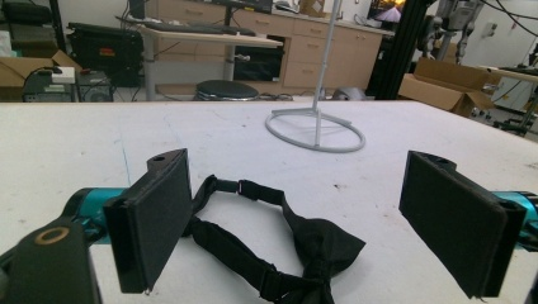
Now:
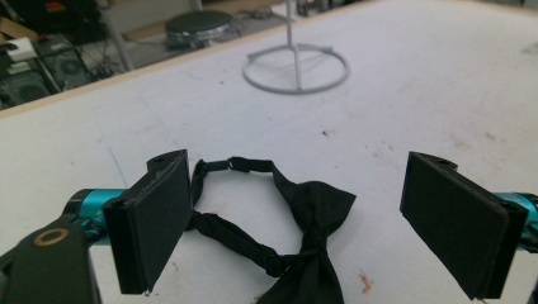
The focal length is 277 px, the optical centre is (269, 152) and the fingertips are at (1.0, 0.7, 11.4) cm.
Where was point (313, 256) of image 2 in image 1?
[315, 285]
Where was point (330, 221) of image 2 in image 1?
[336, 258]
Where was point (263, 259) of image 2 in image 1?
[260, 275]
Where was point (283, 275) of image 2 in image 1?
[278, 301]
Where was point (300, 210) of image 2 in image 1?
[306, 241]
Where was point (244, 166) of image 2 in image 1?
[253, 193]
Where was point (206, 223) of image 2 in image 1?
[204, 230]
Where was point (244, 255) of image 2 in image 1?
[238, 273]
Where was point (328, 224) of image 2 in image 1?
[334, 260]
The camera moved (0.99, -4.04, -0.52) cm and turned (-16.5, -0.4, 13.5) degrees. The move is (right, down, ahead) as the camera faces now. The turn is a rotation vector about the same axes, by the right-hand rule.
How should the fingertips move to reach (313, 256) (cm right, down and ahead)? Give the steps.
Same point in image 1: (315, 285)
Lens distortion: small
Corrected for the turn = (315, 285) rotated by (16.5, 0.4, -13.5) degrees = (332, 184)
Shift in y = 184 - 256 = -72 px
Pixels from centre = 184 - 152 = 32 px
Depth = (focal length * move down - pixels from centre * move ahead) / shift = (277 * (-4.04) - 32 * (-0.52)) / (-72) = (-1119.08 - (-16.64)) / (-72) = -1102.44 / (-72) = 15.3 cm
Right of the camera = (x - centre x) * depth / focal length = (313 - 269) * 15.3 / 277 = 2.4 cm
Down from the camera = (y - centre y) * depth / focal length = (256 - 152) * 15.3 / 277 = 5.7 cm
Offset = (right, down, depth) - fingertips = (2.4, 5.7, 15.3) - (1.0, 0.7, 11.4) = (1.4, 5.0, 3.9) cm
Between the fingers? no
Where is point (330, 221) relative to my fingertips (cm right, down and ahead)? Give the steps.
Same point in image 1: (336, 258)
Lens distortion: small
Corrected for the turn = (336, 258) rotated by (16.5, 0.4, -13.5) degrees = (347, 157)
Shift in y = 157 - 221 = -64 px
Pixels from centre = 157 - 152 = 5 px
Depth = (focal length * move down - pixels from centre * move ahead) / shift = (277 * (-4.04) - 5 * (-0.52)) / (-64) = (-1119.08 - (-2.6)) / (-64) = -1116.48 / (-64) = 17.4 cm
Right of the camera = (x - centre x) * depth / focal length = (330 - 269) * 17.4 / 277 = 3.8 cm
Down from the camera = (y - centre y) * depth / focal length = (221 - 152) * 17.4 / 277 = 4.3 cm
Offset = (right, down, depth) - fingertips = (3.8, 4.3, 17.4) - (1.0, 0.7, 11.4) = (2.8, 3.6, 6.0) cm
Between the fingers? no
